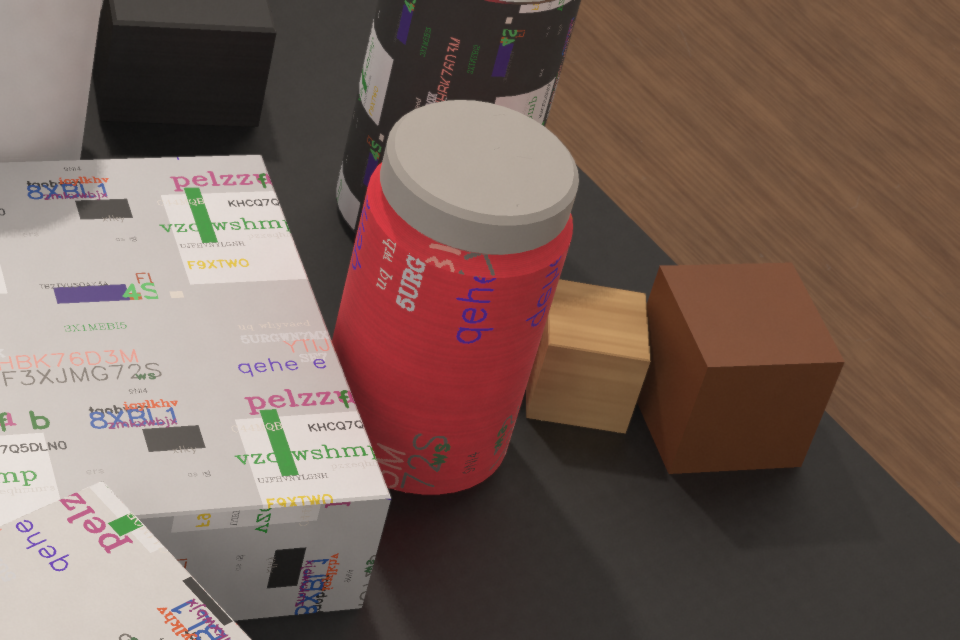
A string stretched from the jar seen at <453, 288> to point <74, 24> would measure 6.0in.
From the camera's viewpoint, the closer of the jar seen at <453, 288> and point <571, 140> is the jar seen at <453, 288>.
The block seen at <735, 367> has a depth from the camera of 31.6in.
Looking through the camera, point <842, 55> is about 93.0in away.
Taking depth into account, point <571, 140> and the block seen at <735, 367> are 54.3in apart.
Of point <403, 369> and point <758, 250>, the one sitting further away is point <758, 250>.
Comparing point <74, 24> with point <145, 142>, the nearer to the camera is point <74, 24>.
